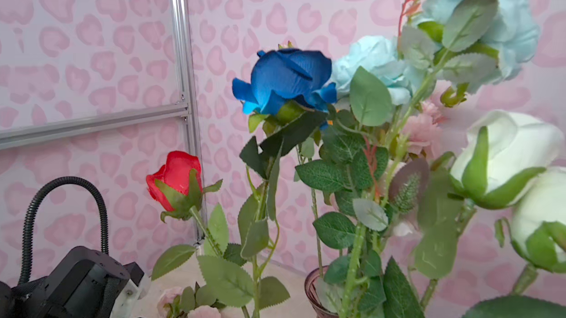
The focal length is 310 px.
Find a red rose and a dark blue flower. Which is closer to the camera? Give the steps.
Red rose: pixel (181, 162), depth ≈ 31.6 cm
Dark blue flower: pixel (290, 73), depth ≈ 19.9 cm
Compare the depths: 19.9 < 31.6
Answer: dark blue flower
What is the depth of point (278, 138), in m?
0.209
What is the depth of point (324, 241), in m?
0.273
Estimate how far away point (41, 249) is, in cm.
67.1
